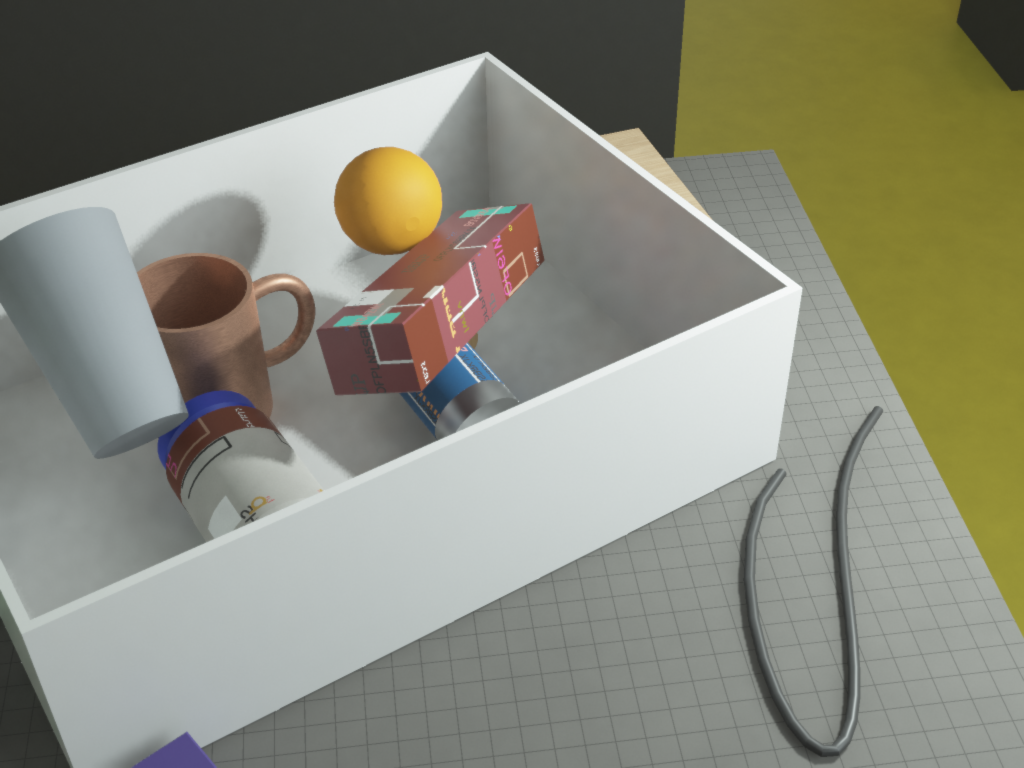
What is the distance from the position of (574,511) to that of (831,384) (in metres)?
0.214

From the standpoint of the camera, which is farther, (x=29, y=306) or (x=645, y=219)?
(x=645, y=219)

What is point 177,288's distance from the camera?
2.591 feet

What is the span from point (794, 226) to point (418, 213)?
0.305 m

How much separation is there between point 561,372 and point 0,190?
0.749m

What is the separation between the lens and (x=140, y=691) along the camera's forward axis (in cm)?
59.6

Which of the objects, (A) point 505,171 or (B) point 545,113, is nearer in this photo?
(B) point 545,113

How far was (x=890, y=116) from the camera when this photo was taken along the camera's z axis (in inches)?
110.28

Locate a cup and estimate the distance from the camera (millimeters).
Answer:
(90, 328), 676 millimeters

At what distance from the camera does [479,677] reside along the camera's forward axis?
67.1cm

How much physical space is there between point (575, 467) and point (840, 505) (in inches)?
6.38

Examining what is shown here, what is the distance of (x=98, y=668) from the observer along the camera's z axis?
574 millimetres

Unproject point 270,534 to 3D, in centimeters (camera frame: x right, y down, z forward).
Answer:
(-10.2, 6.3, 58.6)

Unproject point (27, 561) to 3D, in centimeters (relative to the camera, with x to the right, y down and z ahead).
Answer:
(-25.3, 9.3, 72.5)

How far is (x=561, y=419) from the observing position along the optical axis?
652 mm

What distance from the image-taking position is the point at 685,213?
0.756m

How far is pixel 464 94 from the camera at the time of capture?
89.4cm
